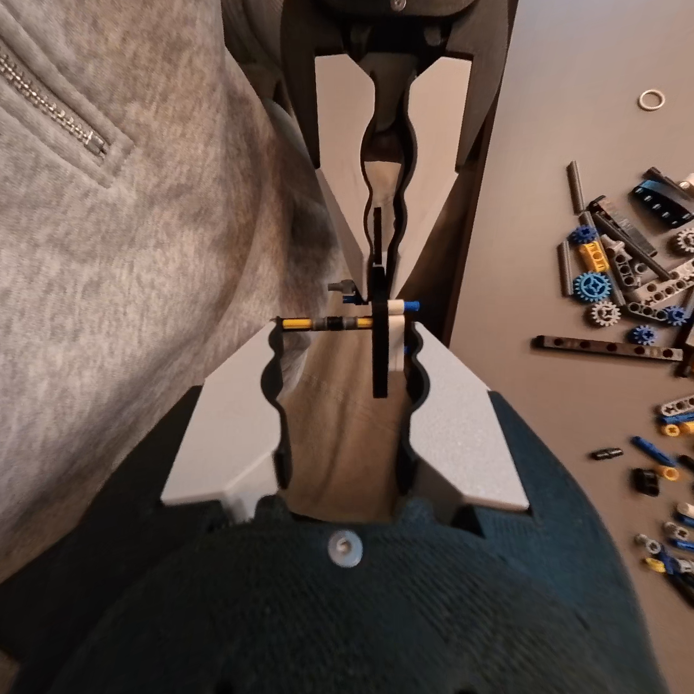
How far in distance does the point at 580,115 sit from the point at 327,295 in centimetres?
23.6

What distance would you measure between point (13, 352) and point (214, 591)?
11.0cm

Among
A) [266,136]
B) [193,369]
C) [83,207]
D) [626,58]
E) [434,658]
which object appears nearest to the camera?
[434,658]

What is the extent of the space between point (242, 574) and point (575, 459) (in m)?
0.221

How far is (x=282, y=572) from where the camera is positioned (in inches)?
1.85

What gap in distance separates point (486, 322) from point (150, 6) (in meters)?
0.230

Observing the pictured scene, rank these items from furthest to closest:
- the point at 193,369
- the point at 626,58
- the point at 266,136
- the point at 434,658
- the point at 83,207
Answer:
1. the point at 626,58
2. the point at 266,136
3. the point at 193,369
4. the point at 83,207
5. the point at 434,658

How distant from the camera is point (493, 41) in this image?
116 millimetres

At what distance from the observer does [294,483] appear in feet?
0.818

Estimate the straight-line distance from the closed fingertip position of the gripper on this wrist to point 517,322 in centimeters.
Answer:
13.1

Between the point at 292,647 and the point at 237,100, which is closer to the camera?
the point at 292,647

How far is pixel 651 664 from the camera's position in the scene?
0.042 meters

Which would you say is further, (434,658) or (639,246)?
(639,246)

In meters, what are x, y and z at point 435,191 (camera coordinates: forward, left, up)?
(0.129, -0.039, 0.069)

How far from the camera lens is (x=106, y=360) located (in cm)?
12.0

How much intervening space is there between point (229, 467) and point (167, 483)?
0.013 metres

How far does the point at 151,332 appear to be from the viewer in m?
0.134

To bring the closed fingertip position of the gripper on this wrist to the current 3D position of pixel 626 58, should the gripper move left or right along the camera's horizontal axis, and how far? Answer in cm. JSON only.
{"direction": "right", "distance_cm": 21.4}

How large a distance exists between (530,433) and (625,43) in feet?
1.121

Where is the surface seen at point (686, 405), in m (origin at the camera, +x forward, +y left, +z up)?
(0.183, -0.213, -0.036)

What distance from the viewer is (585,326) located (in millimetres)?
200

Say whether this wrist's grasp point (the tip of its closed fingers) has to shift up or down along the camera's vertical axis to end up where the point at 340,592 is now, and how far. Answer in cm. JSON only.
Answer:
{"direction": "down", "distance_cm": 5.2}

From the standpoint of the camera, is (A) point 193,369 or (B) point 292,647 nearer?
(B) point 292,647

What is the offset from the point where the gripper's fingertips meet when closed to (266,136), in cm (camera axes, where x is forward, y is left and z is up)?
(3.3, 5.2, 12.0)

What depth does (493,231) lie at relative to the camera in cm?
21.7

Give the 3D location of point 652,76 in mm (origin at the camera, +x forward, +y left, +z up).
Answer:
(219, -230, 204)

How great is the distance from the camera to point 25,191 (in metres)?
0.092
